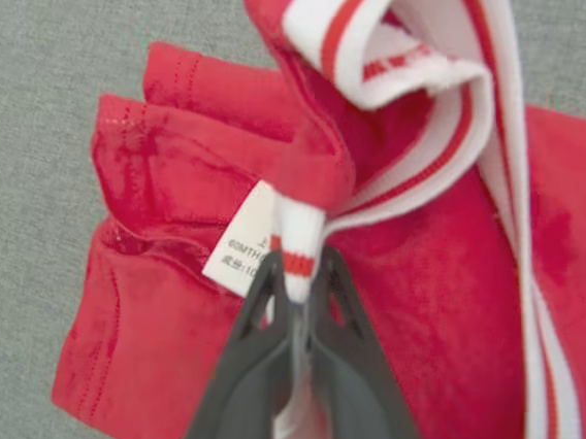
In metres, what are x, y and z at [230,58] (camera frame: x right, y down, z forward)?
(-0.024, -0.062, 0.196)

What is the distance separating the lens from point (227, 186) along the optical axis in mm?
154

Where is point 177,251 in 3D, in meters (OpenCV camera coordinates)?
(-0.036, 0.010, 0.159)

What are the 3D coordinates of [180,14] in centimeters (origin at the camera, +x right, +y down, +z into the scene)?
(-4.6, -8.4, 20.6)

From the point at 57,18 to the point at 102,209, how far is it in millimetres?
94

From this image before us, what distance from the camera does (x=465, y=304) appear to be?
135mm

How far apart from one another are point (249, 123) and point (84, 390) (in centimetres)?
11.5

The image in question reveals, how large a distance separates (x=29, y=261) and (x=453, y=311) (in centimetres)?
17.3

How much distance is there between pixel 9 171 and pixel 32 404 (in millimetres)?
101

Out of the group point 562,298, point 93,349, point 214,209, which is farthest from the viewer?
point 93,349

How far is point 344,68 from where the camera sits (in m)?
0.080

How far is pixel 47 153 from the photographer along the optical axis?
0.704ft

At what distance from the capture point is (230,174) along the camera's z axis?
153 millimetres

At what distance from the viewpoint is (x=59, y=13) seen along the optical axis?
22.4 cm

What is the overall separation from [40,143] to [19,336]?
0.273ft

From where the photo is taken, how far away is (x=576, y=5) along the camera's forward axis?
168 mm

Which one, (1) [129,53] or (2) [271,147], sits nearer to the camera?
(2) [271,147]

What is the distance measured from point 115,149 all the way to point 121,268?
0.039 meters

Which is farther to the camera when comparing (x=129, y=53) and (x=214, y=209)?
(x=129, y=53)

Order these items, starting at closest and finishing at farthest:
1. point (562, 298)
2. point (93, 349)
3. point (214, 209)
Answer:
point (562, 298), point (214, 209), point (93, 349)

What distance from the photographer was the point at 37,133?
21.7 centimetres

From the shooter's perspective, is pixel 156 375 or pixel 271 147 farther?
pixel 156 375

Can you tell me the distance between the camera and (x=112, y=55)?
212 millimetres
